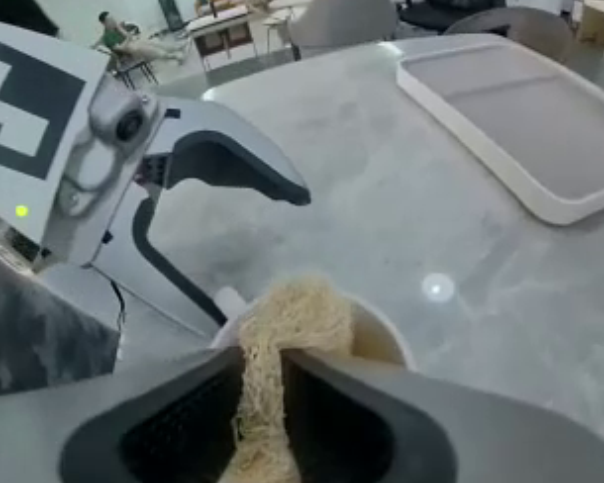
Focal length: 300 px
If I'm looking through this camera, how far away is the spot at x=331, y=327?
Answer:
about 4.9 inches
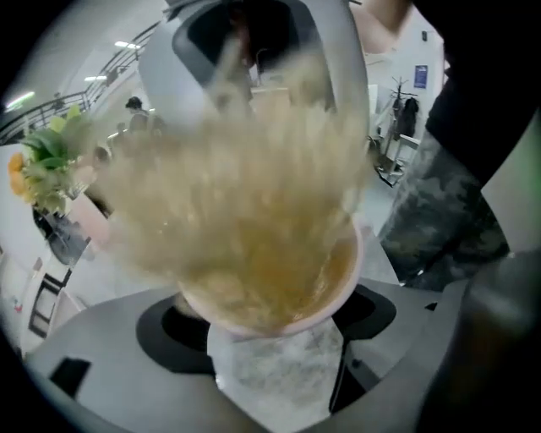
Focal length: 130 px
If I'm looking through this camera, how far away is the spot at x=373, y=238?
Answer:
about 5.7 inches
